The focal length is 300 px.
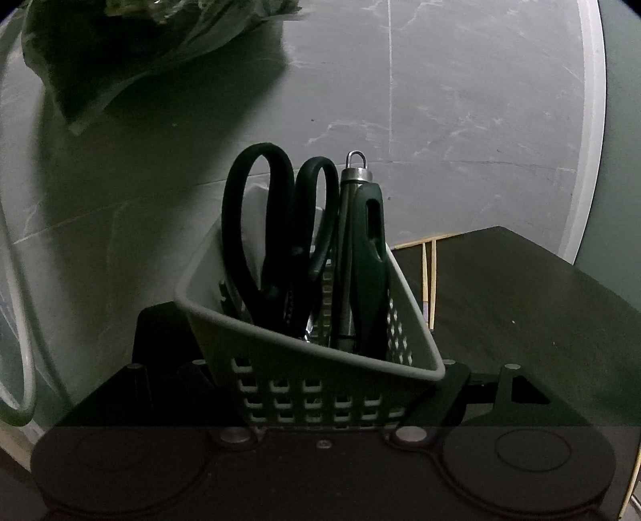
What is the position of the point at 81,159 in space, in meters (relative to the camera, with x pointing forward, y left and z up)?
(0.215, 0.250, 0.122)

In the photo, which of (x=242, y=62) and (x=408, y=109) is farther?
(x=408, y=109)

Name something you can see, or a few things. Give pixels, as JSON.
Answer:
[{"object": "gray basket", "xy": [304, 357]}]

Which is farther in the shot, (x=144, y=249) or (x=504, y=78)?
(x=504, y=78)

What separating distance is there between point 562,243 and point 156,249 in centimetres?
108.8

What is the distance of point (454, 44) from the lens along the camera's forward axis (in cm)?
31.3

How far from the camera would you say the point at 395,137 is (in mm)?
363

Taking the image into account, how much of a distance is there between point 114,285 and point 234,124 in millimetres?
232

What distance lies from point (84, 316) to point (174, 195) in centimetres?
19.9

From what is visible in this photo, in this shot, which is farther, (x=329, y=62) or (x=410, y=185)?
(x=410, y=185)

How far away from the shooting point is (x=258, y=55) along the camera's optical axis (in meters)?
0.247

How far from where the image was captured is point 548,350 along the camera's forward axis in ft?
0.852

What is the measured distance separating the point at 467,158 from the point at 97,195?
20.90 inches

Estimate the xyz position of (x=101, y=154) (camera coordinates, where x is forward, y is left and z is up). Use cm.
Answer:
(22.5, 22.7, 12.5)

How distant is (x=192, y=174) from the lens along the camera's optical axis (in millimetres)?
283

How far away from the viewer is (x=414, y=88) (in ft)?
1.096

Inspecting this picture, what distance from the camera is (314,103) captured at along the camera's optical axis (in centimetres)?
29.9

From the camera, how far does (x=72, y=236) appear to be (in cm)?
24.4
